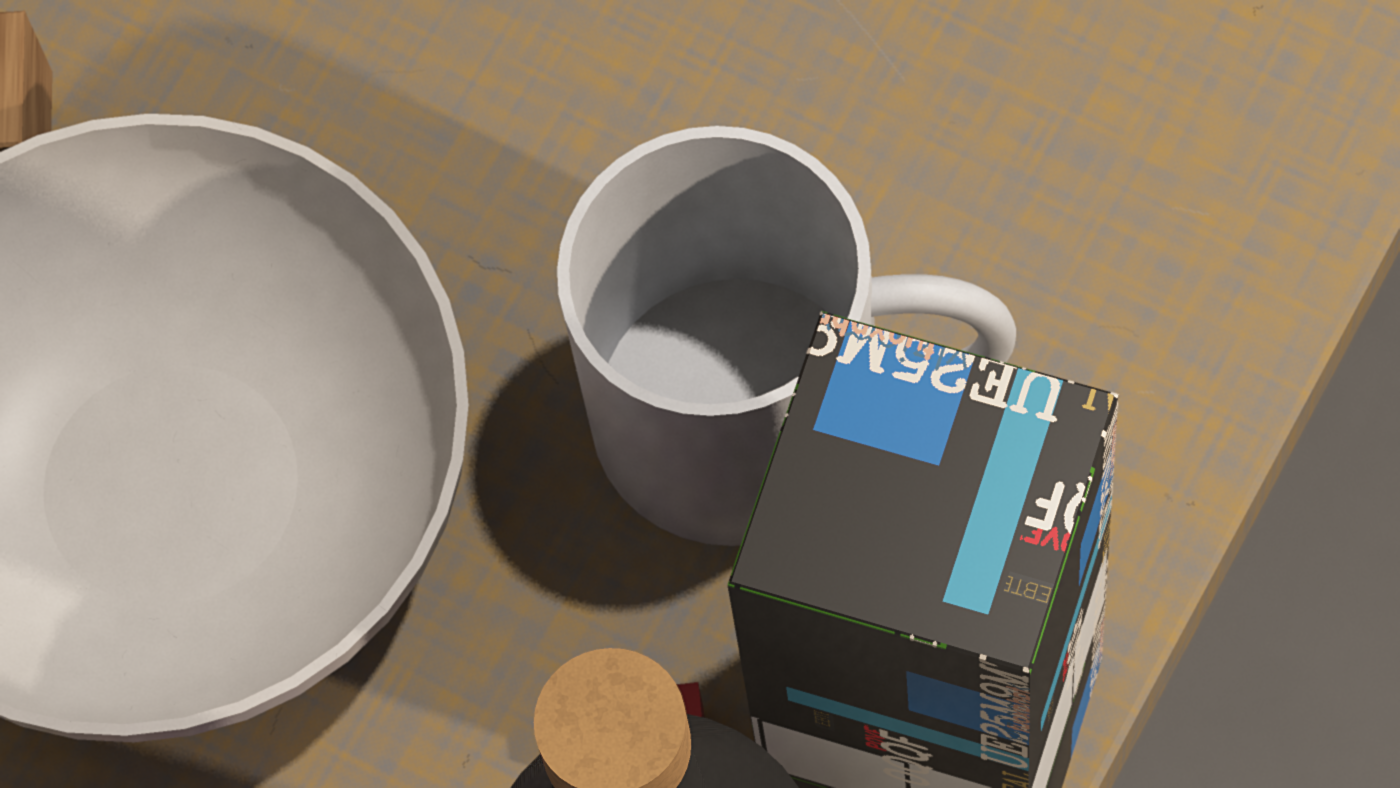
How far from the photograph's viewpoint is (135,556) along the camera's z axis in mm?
1231

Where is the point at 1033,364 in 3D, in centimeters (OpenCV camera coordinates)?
(9.1, -0.8, 123.9)

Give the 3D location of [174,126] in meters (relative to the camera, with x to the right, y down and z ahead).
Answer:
(-0.141, -0.072, 1.221)

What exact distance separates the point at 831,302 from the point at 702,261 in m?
0.04

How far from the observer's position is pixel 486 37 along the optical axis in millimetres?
1286

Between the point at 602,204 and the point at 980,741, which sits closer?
the point at 980,741

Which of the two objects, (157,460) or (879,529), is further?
(157,460)

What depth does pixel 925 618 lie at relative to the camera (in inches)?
39.72

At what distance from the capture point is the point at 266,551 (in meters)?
1.23

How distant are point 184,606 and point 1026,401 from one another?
0.30 metres

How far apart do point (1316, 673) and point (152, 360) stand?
945 mm

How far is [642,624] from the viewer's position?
1.22m

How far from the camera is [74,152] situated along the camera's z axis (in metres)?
1.23

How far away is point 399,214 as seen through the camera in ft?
4.16

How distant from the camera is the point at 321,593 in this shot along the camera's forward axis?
1217mm

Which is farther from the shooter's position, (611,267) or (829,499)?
(611,267)

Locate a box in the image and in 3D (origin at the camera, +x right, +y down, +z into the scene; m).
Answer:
[926,567], at (0.050, 0.039, 1.013)

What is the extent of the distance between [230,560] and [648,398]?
15.3cm
